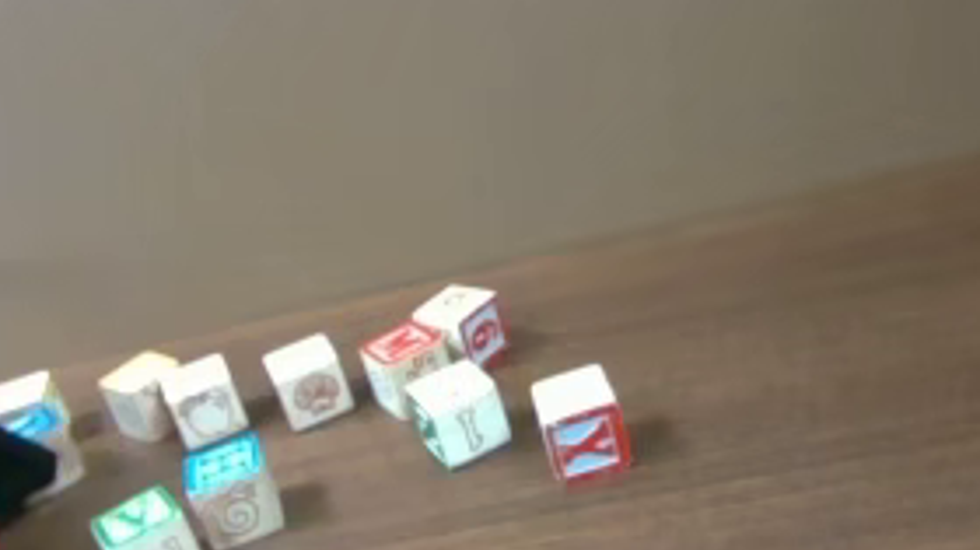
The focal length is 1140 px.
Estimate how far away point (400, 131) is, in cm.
61.5
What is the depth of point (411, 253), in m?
0.65
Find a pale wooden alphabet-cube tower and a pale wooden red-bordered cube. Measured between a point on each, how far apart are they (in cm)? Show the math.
Pale wooden alphabet-cube tower: at (453, 397), depth ≈ 46.4 cm
Pale wooden red-bordered cube: at (579, 411), depth ≈ 43.2 cm
Difference across the image ≈ 5.1 cm
Depth difference = 46.4 - 43.2 = 3.2 cm
Straight-line distance = √(difference across the image² + depth difference²) = √(5.1² + 3.2²) = 6.0 cm
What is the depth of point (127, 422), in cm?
55.2
